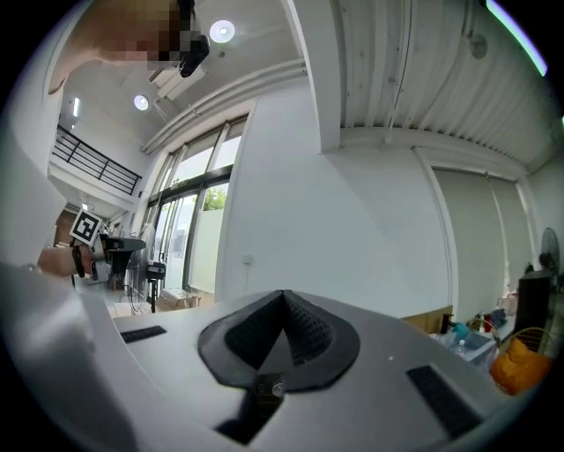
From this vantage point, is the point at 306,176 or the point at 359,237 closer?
the point at 359,237

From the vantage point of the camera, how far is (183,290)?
5.043 feet

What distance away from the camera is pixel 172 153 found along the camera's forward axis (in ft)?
11.904

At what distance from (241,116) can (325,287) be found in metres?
3.942

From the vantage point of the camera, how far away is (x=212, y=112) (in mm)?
2656

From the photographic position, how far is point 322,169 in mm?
1315

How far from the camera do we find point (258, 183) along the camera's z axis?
149.3cm

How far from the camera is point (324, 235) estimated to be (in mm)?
1132

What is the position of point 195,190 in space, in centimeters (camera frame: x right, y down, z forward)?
(-172.7, -68.2, 227.3)

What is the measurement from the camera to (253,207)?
1.419 metres

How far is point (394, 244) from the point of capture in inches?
37.08

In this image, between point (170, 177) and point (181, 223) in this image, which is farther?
point (170, 177)

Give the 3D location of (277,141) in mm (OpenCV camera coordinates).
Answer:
(-96, -1120, 1621)

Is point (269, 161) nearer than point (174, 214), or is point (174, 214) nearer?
point (269, 161)

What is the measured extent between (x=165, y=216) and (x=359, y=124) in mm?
3951

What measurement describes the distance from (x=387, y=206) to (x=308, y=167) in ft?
2.869

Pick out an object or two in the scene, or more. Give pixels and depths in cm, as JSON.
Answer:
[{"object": "white wall", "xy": [352, 230], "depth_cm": 107.4}]

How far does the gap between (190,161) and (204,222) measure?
2.119m
